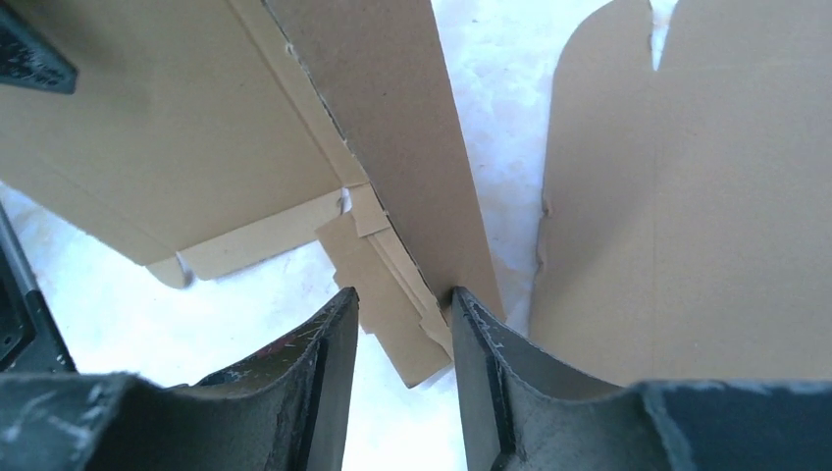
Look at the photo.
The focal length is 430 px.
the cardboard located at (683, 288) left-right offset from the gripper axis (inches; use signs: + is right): +5.5
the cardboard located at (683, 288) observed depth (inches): 8.4
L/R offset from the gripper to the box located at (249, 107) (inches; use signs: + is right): -3.1
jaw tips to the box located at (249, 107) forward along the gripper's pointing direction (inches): 4.2
